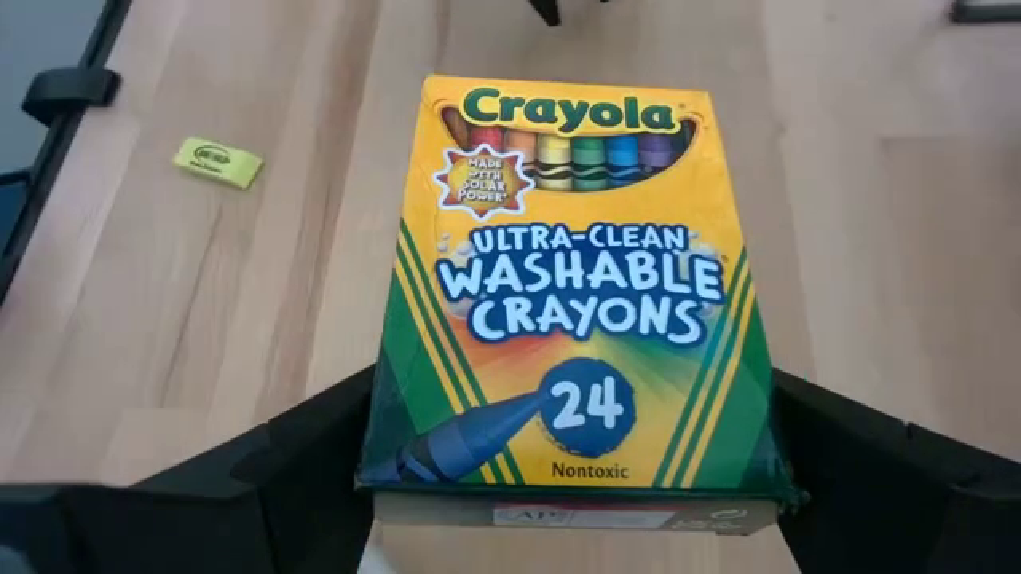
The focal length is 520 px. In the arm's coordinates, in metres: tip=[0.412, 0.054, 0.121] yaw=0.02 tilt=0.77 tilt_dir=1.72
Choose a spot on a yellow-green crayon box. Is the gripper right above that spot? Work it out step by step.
Yellow-green crayon box: at (567, 271)
Spot straight below the gripper: (562, 377)
Error right in the picture ≈ 0.002 m
Error up in the picture ≈ 0.014 m
Picture right, in the arm's axes = (cos(yaw), sin(yaw)) = (cos(0.02), sin(0.02)) = (1.000, 0.020)
Picture up, in the arm's axes = (-sin(yaw), cos(yaw)) = (-0.020, 1.000)
Move = error right * picture right + error up * picture up = 0.002 * (1.000, 0.020) + 0.014 * (-0.020, 1.000) = (0.002, 0.014) m
Target = tip + move = (0.412, 0.054) + (0.002, 0.014) = (0.414, 0.068) m
Distance to move = sqrt(0.002^2 + 0.014^2) = 0.014 m
Lined up (within 0.02 m)? 0.014 < 0.02, so yes
